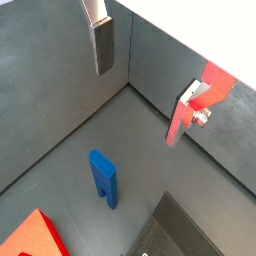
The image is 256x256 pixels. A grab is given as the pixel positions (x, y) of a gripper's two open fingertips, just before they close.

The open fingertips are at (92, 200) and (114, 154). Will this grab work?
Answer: Yes

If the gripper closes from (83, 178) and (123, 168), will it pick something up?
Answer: Yes

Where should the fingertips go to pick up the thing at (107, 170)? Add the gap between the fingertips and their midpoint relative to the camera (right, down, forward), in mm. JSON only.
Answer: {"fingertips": [[85, 171], [124, 181]], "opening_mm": 58, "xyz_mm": [-30, 51, 225]}

